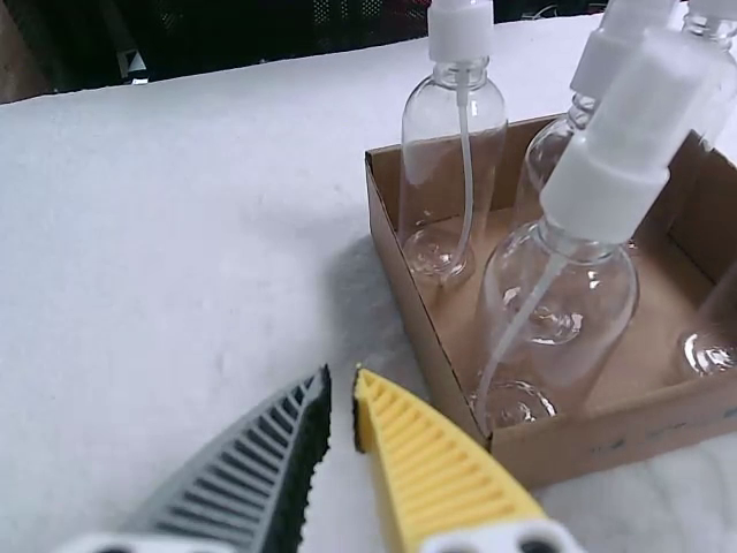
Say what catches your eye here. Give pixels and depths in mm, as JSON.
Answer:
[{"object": "box wall", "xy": [399, 265], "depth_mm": 242}]

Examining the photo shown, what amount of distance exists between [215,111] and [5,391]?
0.245 metres

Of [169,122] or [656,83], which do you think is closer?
[656,83]

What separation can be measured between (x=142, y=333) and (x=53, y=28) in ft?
5.467

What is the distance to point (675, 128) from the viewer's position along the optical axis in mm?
108

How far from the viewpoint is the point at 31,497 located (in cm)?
21.2

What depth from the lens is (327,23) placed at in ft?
2.025

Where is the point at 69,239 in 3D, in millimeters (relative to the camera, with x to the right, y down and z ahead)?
(-179, -23, 312)

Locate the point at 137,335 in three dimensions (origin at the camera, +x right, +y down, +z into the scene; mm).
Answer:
(-117, 29, 264)

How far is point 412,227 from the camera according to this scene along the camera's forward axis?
0.877 ft

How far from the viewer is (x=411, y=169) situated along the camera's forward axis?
23.5 cm

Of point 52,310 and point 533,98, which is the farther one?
point 533,98

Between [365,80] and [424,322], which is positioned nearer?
[424,322]

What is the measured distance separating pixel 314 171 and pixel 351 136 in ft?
0.148

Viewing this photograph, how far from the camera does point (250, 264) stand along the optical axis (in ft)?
0.963

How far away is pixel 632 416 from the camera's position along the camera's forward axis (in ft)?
0.568

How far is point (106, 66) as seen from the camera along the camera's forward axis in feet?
5.959

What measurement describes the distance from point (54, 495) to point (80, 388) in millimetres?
50
